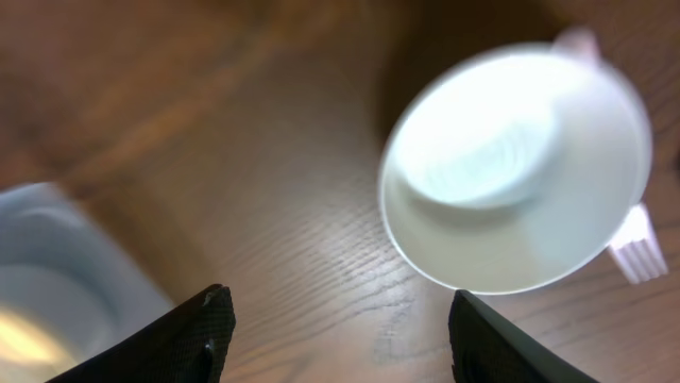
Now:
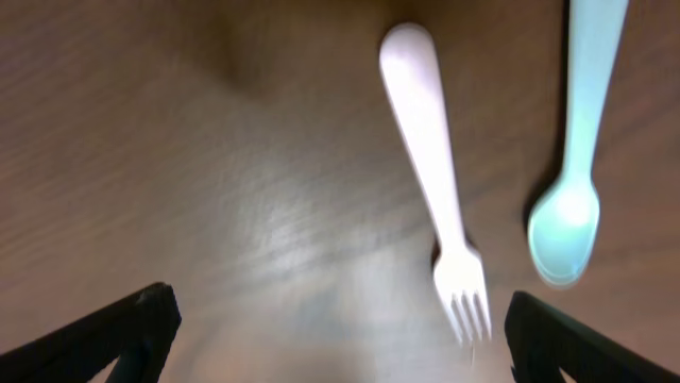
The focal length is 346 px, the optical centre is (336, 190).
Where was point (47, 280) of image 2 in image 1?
[283, 279]
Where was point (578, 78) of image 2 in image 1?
out of view
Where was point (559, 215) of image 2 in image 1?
out of view
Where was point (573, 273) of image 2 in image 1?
out of view
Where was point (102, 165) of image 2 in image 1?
[330, 182]
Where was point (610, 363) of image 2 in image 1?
on the gripper
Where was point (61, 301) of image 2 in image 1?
[292, 296]
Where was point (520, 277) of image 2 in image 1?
out of view
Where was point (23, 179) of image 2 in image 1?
[273, 202]
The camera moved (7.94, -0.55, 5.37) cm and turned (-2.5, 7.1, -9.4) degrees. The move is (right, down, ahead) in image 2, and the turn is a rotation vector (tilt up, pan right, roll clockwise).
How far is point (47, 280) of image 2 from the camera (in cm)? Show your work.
Match in image 1: (283, 279)
Lens distortion: small
Corrected for the turn = (283, 279) rotated by (2.5, -7.1, 9.4) degrees = (226, 252)
Disparity in x = 226 - 47 = 179 px
Pixels from centre = 226 - 336 = -110 px
Depth = (focal length * move right - pixels from centre * move ahead) / disparity = (346 * 7.94 - (-110) * 5.37) / 179 = (2747.24 - (-590.7)) / 179 = 3337.94 / 179 = 18.6 cm
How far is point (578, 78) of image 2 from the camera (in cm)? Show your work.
Match in image 1: out of view, so can't triangulate
Depth by eye: about 13.9 cm
